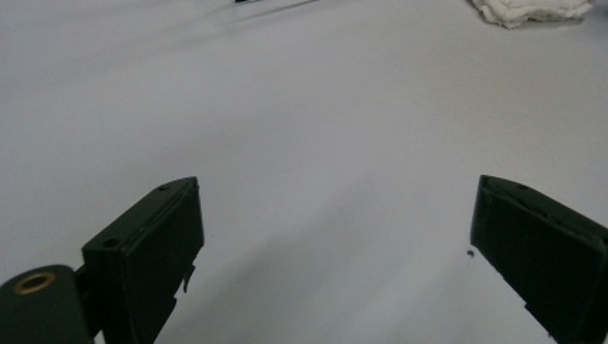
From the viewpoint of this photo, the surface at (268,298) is 12.8 centimetres away.
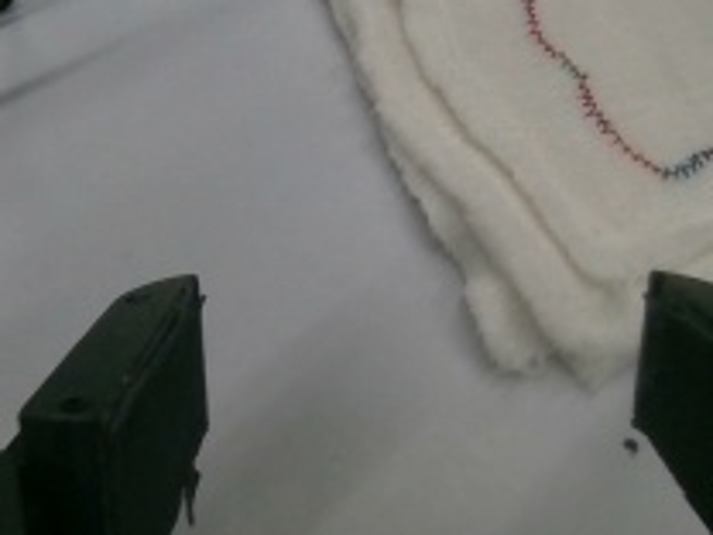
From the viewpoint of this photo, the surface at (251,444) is 13.9 centimetres away.
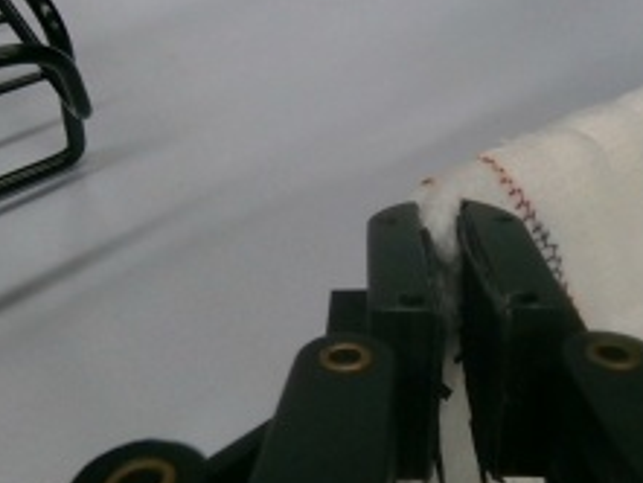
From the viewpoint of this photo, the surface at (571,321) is 7.1 centimetres away.
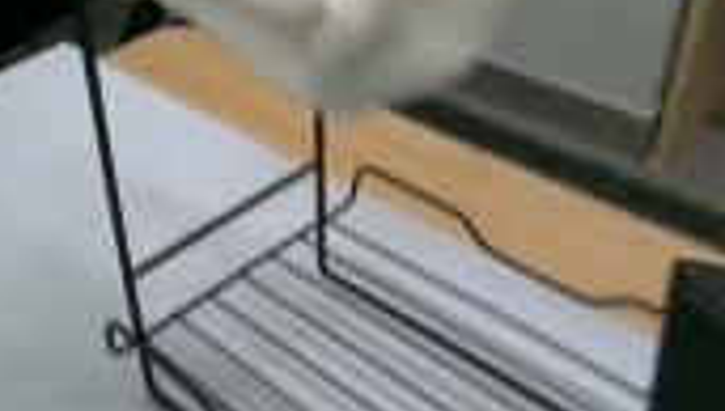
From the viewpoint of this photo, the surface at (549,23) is 160.0 centimetres away.
